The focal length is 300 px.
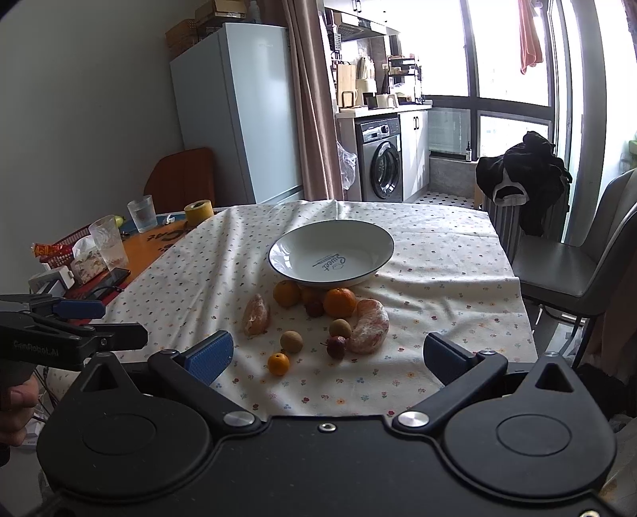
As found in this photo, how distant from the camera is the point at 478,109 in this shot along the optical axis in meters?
2.268

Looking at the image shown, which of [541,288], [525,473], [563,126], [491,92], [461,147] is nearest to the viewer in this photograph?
[525,473]

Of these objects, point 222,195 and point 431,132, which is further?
point 431,132

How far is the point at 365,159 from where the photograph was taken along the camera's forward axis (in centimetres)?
185.7

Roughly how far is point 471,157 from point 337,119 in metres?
1.576

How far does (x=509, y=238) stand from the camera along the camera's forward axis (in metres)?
1.223

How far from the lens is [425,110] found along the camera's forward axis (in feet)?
8.060

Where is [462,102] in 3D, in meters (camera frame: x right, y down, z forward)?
(1.302, -1.531, 2.338)

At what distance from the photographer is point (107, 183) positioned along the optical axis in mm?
1128

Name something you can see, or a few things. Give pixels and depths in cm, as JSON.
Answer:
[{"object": "yellow tape roll", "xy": [198, 212], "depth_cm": 74.5}]

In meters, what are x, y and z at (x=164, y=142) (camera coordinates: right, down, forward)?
(-0.865, -0.636, 1.322)

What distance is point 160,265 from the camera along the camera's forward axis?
573mm

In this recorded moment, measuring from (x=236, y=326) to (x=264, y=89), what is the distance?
115.7cm

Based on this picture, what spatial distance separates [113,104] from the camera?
1.013m

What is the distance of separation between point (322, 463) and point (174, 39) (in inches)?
68.58

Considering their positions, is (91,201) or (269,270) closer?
(269,270)

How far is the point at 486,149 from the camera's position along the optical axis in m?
2.451

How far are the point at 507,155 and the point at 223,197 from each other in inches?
53.08
